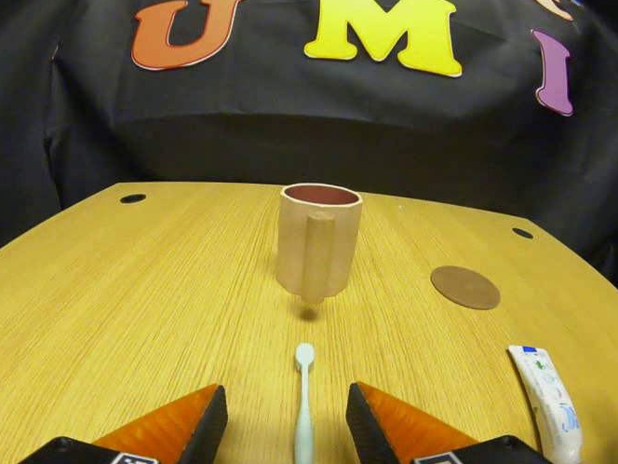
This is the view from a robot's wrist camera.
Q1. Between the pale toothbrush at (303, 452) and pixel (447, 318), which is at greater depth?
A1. Pixel (447, 318).

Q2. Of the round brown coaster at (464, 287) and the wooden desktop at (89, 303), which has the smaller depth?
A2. The wooden desktop.

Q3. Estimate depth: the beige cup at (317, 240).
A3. Roughly 8.1 inches.

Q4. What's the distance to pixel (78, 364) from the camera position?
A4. Roughly 5.9 inches.

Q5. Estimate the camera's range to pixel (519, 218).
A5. Roughly 24.8 inches.

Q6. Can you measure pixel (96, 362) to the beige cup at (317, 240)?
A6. Roughly 7.7 inches.

